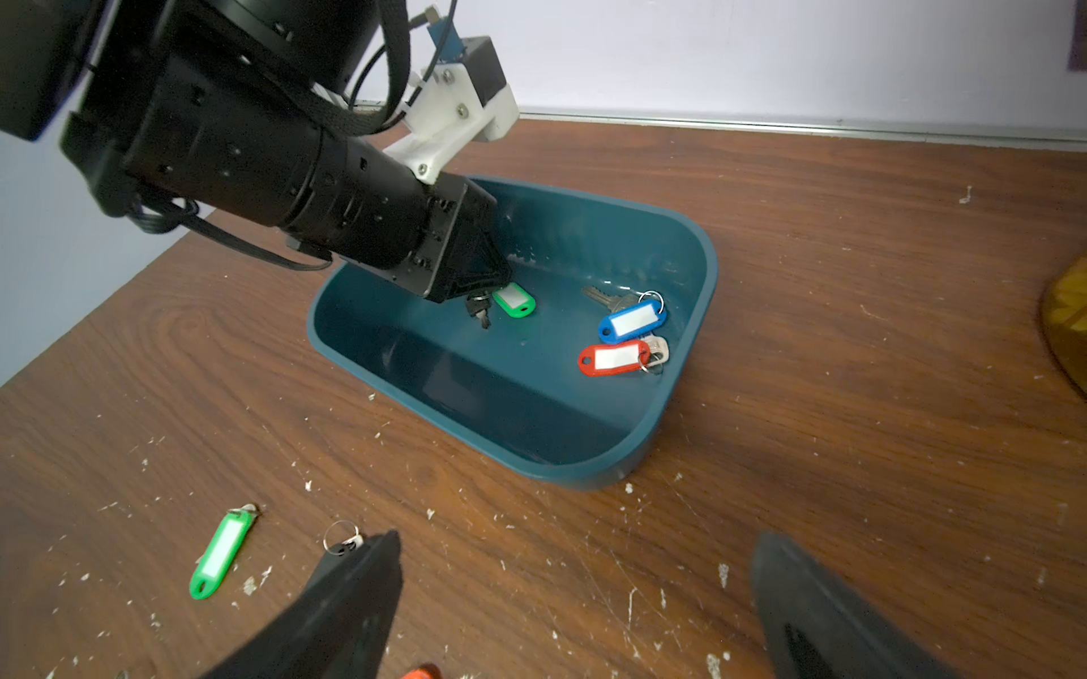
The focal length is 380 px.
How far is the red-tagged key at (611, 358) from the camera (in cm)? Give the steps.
True span ≈ 4.9 cm
Edges: (579, 363), (650, 353)
Apparent span = sqrt((650 - 579)^2 + (363 - 353)^2) = 72 px
Distance = focal length * true span / apparent span = 380 * 4.9 / 72 = 25.9 cm
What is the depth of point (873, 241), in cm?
27.8
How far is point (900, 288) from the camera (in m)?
0.252
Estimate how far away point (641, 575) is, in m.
0.195
